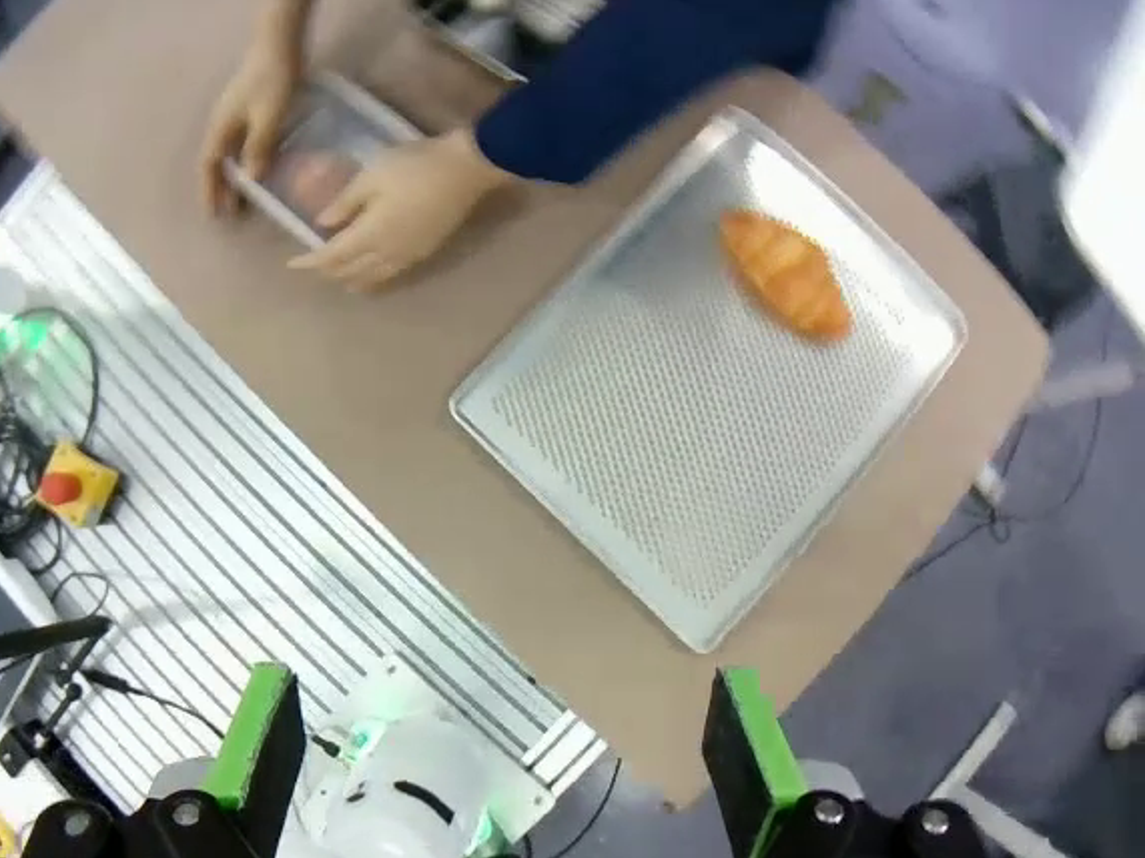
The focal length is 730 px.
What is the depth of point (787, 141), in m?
0.623
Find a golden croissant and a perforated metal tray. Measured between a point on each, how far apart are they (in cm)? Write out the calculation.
Golden croissant: pixel (789, 275), depth ≈ 57.2 cm
Perforated metal tray: pixel (664, 442), depth ≈ 61.5 cm
Difference in the image plane ≈ 17.4 cm
Depth difference = 61.5 − 57.2 = 4.3 cm
Total distance = √(difference in the image plane² + depth difference²) = √(17.4² + 4.3²) = 17.9 cm
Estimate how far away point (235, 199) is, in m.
0.632
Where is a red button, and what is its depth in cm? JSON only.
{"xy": [73, 488], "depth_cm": 70.5}
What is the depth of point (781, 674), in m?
0.601
